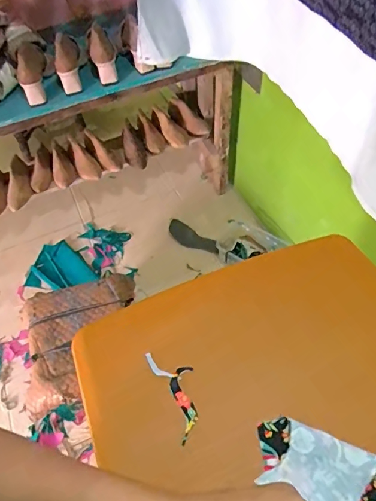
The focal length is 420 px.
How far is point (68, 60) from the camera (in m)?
1.083
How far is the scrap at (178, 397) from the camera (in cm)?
54.1
